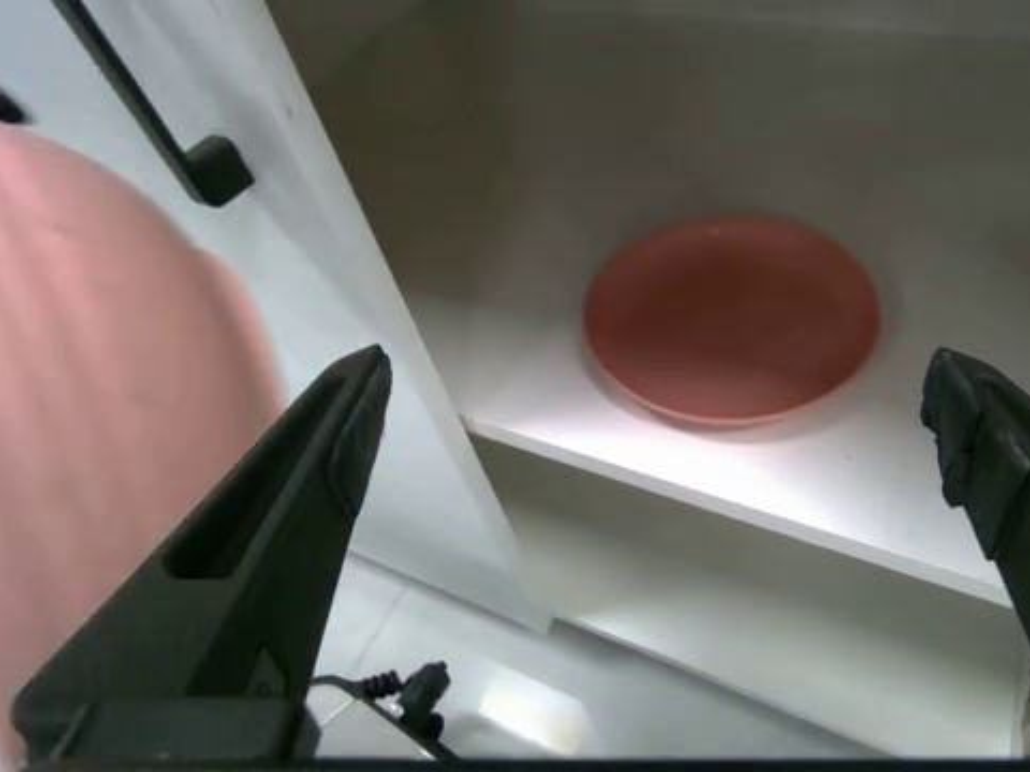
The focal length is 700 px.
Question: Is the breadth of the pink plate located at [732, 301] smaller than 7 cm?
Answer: no

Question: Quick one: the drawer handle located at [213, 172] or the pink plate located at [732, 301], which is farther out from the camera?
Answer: the pink plate

